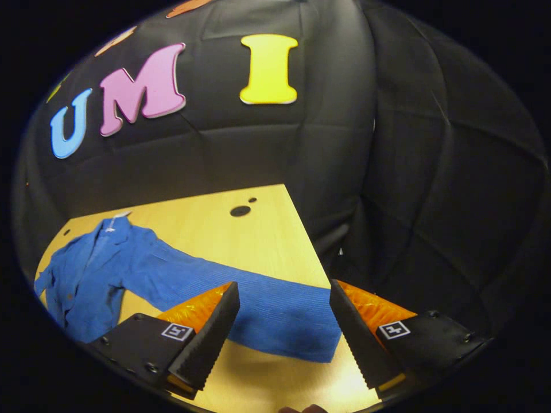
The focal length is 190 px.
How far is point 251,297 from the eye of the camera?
217mm

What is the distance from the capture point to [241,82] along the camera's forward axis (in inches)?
15.73

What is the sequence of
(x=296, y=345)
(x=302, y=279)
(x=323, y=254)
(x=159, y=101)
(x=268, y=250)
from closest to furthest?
(x=296, y=345) < (x=302, y=279) < (x=268, y=250) < (x=159, y=101) < (x=323, y=254)

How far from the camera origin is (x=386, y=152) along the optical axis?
498 mm

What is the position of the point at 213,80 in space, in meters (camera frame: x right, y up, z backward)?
(-0.177, 0.402, -0.377)

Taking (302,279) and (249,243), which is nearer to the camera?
(302,279)

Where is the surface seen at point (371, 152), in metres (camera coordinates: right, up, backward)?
(0.342, 0.224, -0.572)

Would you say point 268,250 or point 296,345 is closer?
point 296,345

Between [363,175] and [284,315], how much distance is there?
0.626m

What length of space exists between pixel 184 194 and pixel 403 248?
0.762 m

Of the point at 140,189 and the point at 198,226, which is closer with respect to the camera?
the point at 198,226

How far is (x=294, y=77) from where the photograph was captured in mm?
409

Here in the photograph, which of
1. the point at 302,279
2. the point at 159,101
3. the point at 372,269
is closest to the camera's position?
the point at 302,279

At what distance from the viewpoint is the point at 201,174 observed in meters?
0.563

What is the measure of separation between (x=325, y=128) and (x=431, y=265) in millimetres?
571

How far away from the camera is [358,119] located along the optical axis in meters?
0.507

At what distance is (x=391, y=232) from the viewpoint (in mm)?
517

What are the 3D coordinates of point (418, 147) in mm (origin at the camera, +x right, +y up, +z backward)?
(398, 193, -372)

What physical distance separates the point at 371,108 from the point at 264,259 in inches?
24.52

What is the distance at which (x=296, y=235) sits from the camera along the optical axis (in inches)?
14.18

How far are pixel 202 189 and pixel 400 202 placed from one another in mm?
649

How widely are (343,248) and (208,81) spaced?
92.5 cm

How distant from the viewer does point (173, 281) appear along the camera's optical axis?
0.250 metres
